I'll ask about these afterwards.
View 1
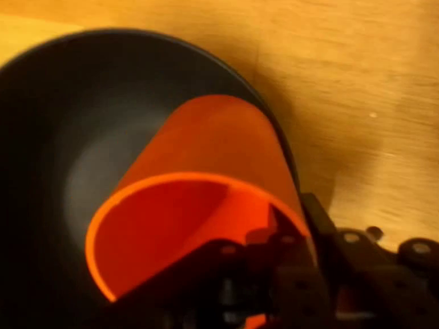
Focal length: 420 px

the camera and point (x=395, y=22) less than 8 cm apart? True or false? false
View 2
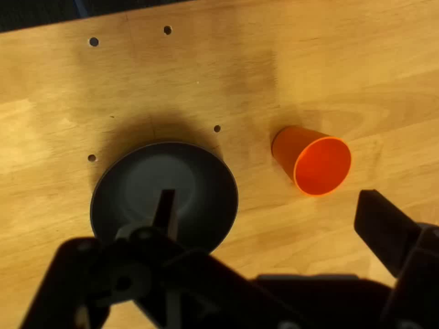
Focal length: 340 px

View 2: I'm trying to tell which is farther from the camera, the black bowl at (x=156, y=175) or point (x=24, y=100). the black bowl at (x=156, y=175)
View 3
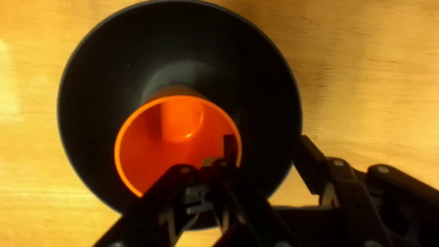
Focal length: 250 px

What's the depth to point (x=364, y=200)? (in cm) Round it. 9 cm
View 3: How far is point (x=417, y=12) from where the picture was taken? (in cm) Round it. 21 cm
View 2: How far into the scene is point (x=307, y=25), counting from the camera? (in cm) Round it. 42 cm
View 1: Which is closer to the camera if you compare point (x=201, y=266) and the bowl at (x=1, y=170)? point (x=201, y=266)
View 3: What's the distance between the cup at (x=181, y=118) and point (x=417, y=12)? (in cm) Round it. 22 cm
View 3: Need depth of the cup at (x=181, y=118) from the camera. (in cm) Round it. 24 cm
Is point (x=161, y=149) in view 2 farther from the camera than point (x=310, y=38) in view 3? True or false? true
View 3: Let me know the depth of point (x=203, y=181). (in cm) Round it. 12 cm
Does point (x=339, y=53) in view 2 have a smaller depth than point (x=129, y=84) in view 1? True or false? false
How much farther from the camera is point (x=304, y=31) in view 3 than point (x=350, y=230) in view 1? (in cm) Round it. 9 cm
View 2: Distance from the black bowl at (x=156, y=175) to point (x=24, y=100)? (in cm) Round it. 17 cm
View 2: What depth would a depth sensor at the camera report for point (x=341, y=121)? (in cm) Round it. 48 cm
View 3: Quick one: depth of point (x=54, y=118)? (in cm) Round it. 25 cm
